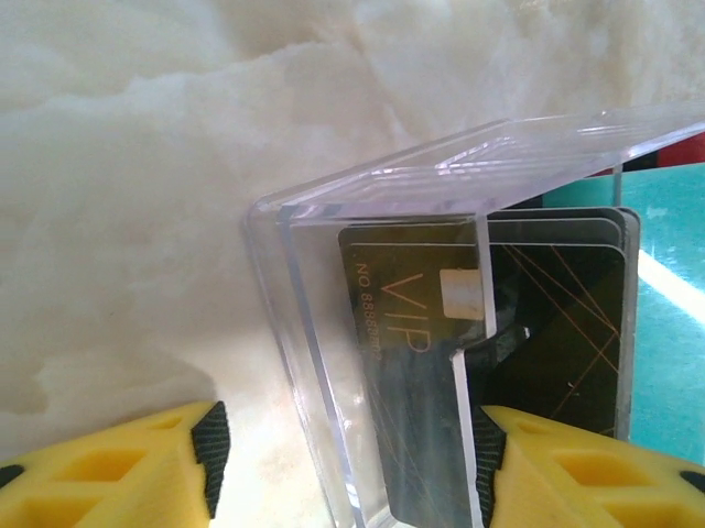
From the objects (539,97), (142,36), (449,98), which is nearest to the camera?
(142,36)

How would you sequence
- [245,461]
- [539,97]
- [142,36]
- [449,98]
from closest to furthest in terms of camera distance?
[142,36] → [245,461] → [449,98] → [539,97]

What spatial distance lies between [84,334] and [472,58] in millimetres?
120

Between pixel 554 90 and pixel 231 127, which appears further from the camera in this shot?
pixel 554 90

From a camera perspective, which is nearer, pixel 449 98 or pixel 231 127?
pixel 231 127

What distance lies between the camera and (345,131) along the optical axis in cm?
10.3

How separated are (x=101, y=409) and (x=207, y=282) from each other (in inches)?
1.20

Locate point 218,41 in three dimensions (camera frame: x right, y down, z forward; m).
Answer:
(-0.024, -0.043, 0.081)

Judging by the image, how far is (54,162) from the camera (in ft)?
0.228

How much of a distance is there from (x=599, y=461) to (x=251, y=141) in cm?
8.6

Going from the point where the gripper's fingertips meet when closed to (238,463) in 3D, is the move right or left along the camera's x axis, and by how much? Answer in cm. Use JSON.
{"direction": "left", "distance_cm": 2.6}

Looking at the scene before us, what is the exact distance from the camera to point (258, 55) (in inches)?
3.41

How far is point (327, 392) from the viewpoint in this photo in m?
0.112

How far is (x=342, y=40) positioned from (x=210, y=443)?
0.296ft

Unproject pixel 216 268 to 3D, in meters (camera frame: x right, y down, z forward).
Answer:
(-0.026, 0.000, 0.089)

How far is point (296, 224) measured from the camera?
0.098 meters

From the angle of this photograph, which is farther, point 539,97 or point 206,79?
point 539,97

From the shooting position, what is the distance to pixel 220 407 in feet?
0.288

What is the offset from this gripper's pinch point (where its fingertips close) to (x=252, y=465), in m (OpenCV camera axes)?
(-0.023, 0.013, 0.010)

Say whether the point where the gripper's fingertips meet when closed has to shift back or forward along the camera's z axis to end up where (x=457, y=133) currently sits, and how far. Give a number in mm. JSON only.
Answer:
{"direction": "forward", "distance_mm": 33}

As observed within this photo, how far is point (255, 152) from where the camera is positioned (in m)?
0.090

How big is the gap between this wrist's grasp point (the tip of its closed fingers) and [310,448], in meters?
0.025

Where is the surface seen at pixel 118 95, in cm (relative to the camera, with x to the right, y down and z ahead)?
(-3.9, -2.9, 7.3)

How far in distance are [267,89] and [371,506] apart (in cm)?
11.9

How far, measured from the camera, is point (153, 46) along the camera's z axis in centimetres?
7.5

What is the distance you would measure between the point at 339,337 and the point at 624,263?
0.064 metres

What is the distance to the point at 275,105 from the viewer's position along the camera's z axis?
0.091 metres
